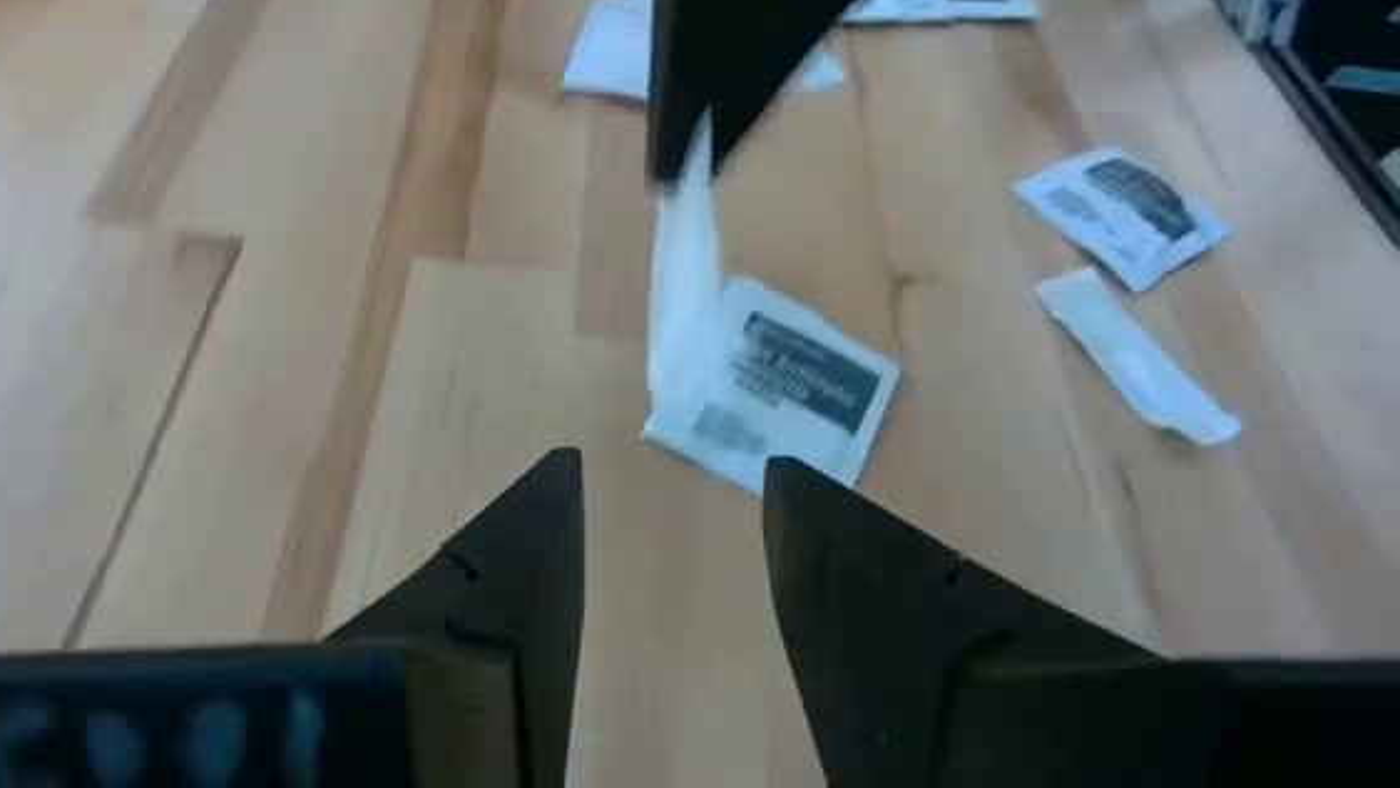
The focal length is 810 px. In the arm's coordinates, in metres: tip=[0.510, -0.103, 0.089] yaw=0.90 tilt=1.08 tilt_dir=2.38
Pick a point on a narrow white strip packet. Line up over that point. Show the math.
Narrow white strip packet: at (1165, 398)
Going straight down, the gripper lands at: (611, 664)
Offset right in the picture ≈ 0.150 m
Offset up in the picture ≈ 0.075 m
Picture right, in the arm's axes = (cos(yaw), sin(yaw)) = (cos(0.90), sin(0.90)) = (0.622, 0.783)
Picture up, in the arm's axes = (-sin(yaw), cos(yaw)) = (-0.783, 0.622)
Move = offset right × picture right + offset up × picture up = 0.150 × (0.622, 0.783) + 0.075 × (-0.783, 0.622) = (0.035, 0.164) m
Goal = tip + move = (0.510, -0.103) + (0.035, 0.164) = (0.545, 0.061) m
Length of the move = √(0.035² + 0.164²) = 0.168 m
Lined up to begin with (within 0.02 m)? 0.168 ≥ 0.02, so no
